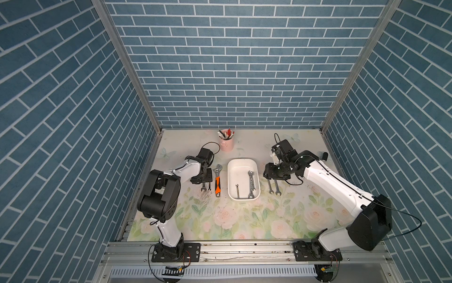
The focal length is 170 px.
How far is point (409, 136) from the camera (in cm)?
65.6
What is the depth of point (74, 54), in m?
0.605
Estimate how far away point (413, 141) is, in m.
0.647
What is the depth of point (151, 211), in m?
0.485
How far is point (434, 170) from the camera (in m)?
0.576
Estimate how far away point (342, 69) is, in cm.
93.6
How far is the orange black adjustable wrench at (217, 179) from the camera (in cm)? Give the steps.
Opposite edges: (216, 195), (218, 163)
True span ≈ 18.6 cm
Span in pixels = √((218 − 216)² + (195 − 163)²) = 32 px
Distance = focal length × true span / span in pixels = 170 × 18.6 / 32 = 98.8 cm
